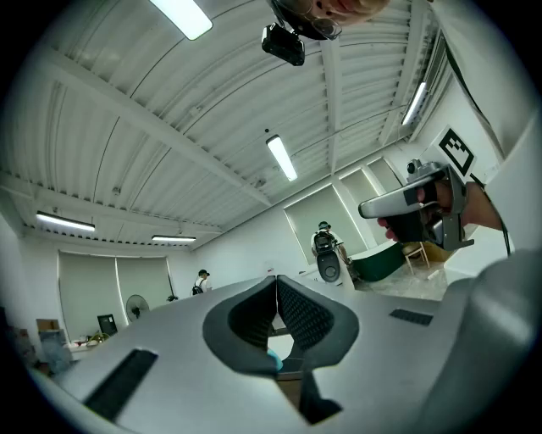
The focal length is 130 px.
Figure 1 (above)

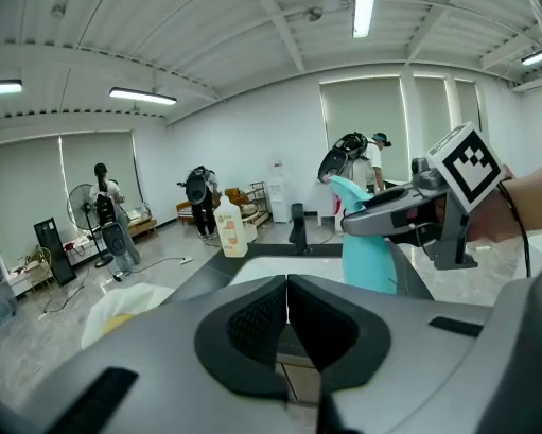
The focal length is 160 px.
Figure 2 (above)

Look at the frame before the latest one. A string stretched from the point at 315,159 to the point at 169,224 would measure 11.8 ft.
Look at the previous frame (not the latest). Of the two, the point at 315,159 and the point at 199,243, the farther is the point at 199,243.
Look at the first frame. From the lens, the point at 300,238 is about 11.2 ft away.
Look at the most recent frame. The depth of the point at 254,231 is 8.5 ft.
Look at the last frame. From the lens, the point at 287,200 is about 10.0 ft away.
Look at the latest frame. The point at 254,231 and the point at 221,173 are 5.9 ft apart.
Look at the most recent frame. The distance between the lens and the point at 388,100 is 6.6 ft.
